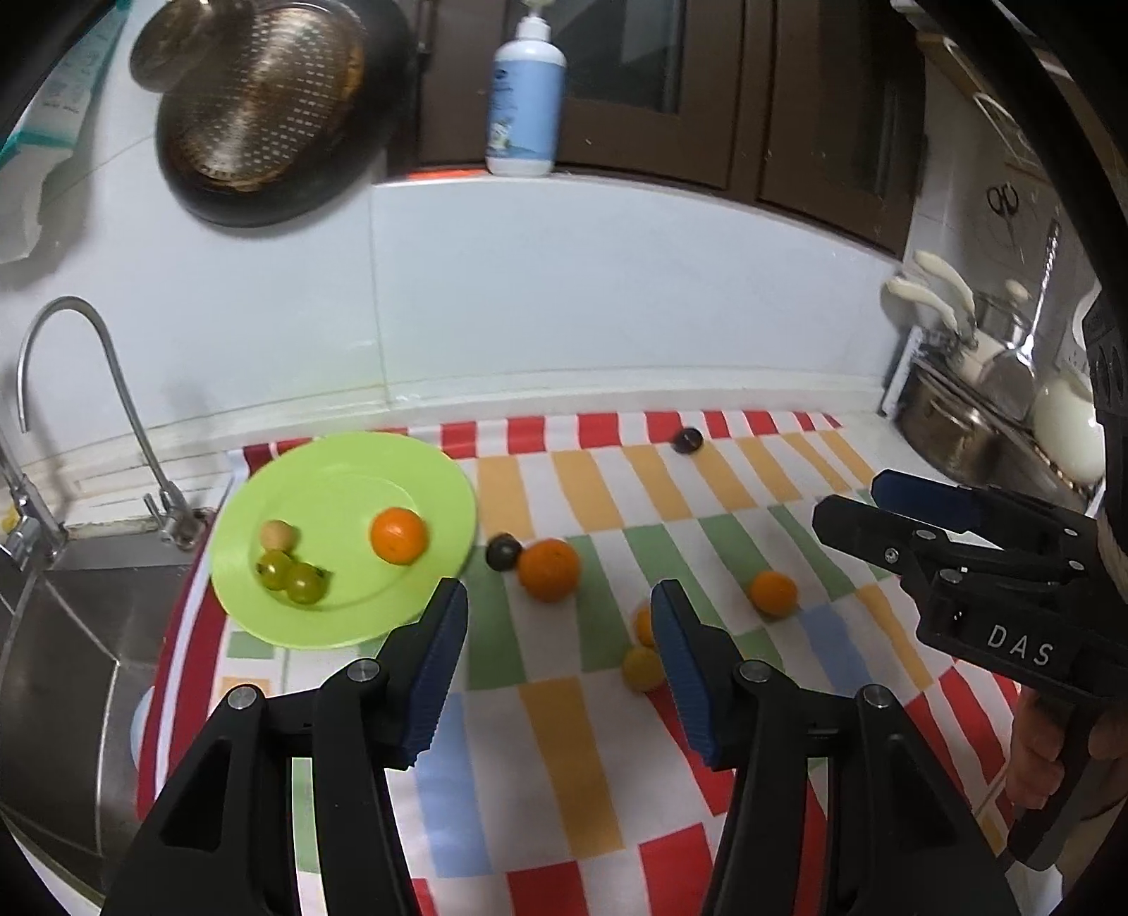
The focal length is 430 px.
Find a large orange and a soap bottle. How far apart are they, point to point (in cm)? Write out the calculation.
Large orange: at (546, 564), depth: about 26.7 cm
Soap bottle: at (519, 128), depth: about 26.6 cm
Offset in the image plane: about 33.9 cm
Depth offset = 26.7 - 26.6 = 0.1 cm
Distance = sqrt(offset in the image plane^2 + depth offset^2) = sqrt(33.9^2 + 0.1^2) = 33.9 cm
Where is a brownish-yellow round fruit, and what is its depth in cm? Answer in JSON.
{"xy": [644, 676], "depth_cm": 22.4}
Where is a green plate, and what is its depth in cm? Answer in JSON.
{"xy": [330, 485], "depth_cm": 33.6}
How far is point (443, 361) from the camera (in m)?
0.380
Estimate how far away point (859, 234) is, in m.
0.447
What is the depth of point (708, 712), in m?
0.069
